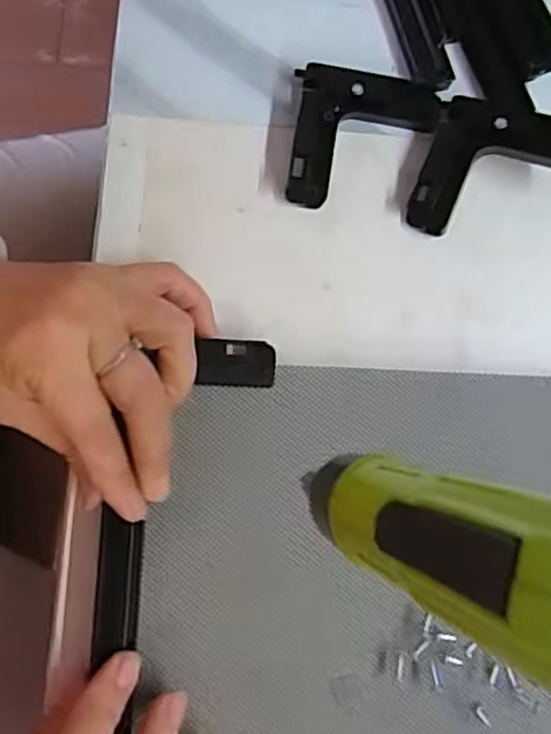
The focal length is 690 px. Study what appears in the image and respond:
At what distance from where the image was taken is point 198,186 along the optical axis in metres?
0.340

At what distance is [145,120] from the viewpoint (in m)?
0.341

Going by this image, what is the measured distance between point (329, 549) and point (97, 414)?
0.417 ft

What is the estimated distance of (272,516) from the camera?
0.338 metres

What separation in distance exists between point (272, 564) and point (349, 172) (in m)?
0.193

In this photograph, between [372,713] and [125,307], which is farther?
[372,713]

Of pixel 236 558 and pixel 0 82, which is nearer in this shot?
pixel 236 558

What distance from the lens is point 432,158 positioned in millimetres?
351

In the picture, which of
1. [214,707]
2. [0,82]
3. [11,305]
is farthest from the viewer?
[0,82]

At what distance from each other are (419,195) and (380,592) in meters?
0.190

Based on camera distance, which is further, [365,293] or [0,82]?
[0,82]

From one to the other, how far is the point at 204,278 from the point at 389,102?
13.3cm

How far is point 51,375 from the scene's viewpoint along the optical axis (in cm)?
27.0

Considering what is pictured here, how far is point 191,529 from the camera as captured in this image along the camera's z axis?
1.104ft

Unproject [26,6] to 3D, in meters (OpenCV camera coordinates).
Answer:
(-0.427, -0.615, 1.088)

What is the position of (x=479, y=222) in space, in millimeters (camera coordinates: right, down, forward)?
(105, -75, 355)

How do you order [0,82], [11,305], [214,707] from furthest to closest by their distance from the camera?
[0,82], [214,707], [11,305]

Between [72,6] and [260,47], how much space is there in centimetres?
92.3

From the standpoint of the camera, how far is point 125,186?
339 millimetres

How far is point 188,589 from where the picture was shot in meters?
0.332

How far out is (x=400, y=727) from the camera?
0.331 meters

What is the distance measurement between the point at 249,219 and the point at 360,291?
0.219 ft

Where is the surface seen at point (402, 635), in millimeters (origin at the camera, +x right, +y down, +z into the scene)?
(55, 115, 333)
